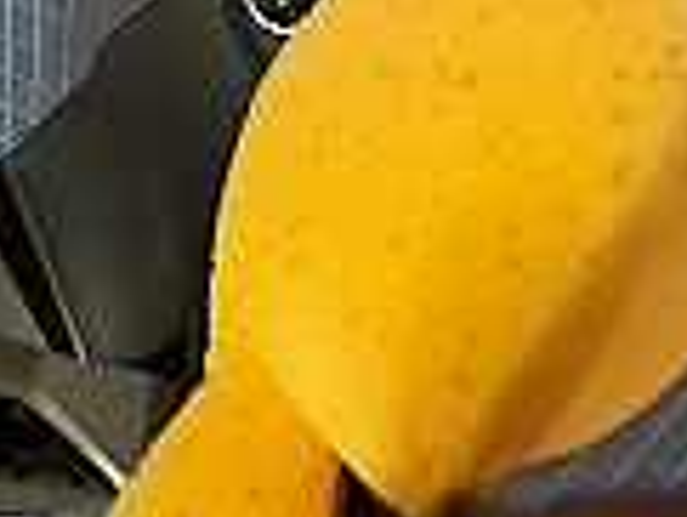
(1) pixel (190, 65) or pixel (93, 326) nearer to camera
Reply in plain English.
Solution: Should be pixel (190, 65).
(2) Is it the case that pixel (31, 315) is closer to the camera than pixel (19, 48)? Write 1 for yes and 0 for no.
Solution: 1
(3) how far is it pixel (93, 326) to pixel (139, 292)
I need it in cm. Reply in plain English.
Solution: Looks like 8.2 centimeters.
(4) Estimate the distance from the camera to pixel (190, 82). I need it in cm. Reply in plain English.
Solution: Somewhere near 32.7 centimeters.
(5) What depth does the camera see pixel (82, 156) at, in cm? Reply in plain English.
Solution: 42.0 centimeters or so.
(6) For this image, determine the depth of pixel (139, 292). I need it in cm. Reply in plain English.
Solution: I'd say 42.1 centimeters.
